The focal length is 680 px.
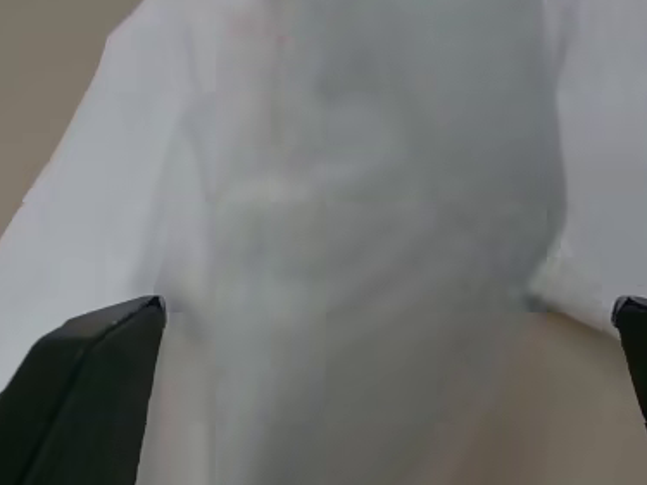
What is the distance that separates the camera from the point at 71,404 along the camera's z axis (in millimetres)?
68

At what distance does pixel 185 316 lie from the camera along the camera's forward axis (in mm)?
100

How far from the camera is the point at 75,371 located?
0.07m

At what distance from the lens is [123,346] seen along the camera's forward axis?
0.08 meters

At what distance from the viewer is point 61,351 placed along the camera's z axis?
0.07 metres
